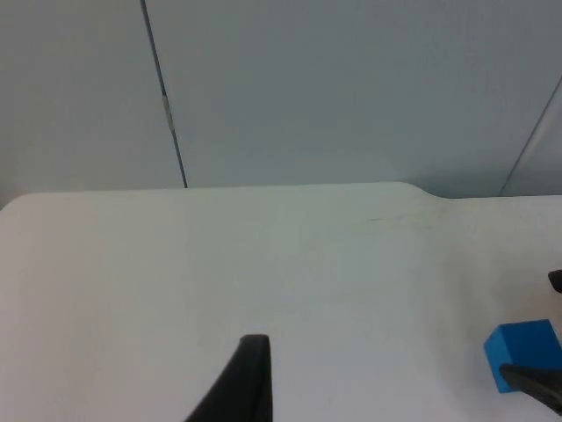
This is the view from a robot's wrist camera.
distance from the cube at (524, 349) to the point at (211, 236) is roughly 337mm
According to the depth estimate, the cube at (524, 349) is 476mm from the camera.
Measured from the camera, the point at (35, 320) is 544mm away.
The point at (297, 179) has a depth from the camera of 648mm.
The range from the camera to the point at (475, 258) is 604mm.
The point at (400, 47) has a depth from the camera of 491mm.
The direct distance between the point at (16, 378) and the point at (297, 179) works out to 359mm.
